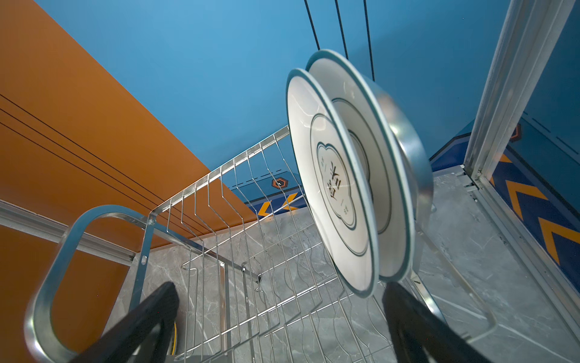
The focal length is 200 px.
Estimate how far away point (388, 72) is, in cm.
34.0
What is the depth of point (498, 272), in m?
0.358
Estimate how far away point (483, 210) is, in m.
0.416
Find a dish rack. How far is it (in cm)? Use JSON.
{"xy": [287, 324], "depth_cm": 43.8}
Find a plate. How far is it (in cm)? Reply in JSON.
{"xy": [335, 185], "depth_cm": 16.8}
